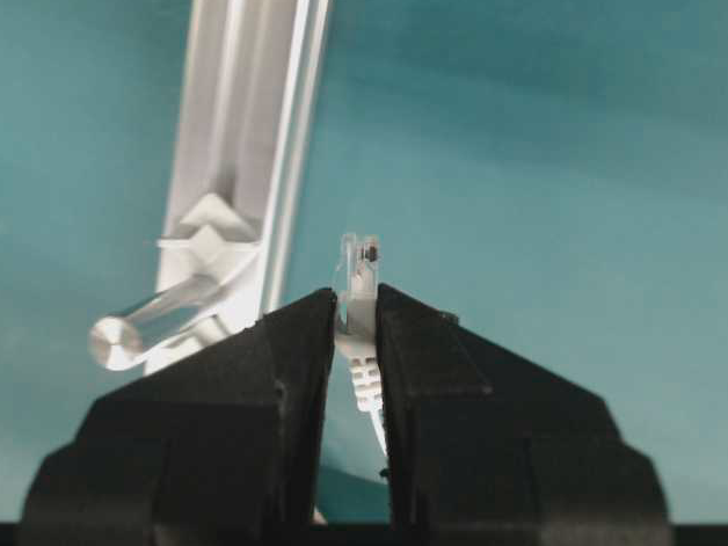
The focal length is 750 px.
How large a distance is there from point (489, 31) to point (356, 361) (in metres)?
0.115

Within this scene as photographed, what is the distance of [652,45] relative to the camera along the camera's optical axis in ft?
0.676

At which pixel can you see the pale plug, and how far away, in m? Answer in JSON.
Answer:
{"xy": [362, 277], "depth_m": 0.140}

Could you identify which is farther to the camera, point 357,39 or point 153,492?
point 357,39

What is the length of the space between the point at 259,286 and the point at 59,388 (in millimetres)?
99

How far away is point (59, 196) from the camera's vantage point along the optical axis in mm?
247

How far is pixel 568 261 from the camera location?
0.715ft

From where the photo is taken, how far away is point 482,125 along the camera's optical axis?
0.217m

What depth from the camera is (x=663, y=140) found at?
209mm

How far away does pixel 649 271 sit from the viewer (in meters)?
0.214

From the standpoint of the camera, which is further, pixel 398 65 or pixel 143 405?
pixel 398 65

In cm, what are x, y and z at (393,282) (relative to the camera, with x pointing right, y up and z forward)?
(0.9, -0.3, 22.8)

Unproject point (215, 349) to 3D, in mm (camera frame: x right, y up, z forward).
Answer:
(-23, -12, 117)

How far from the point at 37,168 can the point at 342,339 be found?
155 mm

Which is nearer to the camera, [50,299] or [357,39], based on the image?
[357,39]

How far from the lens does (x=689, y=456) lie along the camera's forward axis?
220 mm

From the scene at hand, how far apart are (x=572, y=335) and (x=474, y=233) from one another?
41mm

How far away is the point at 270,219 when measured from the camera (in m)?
0.200
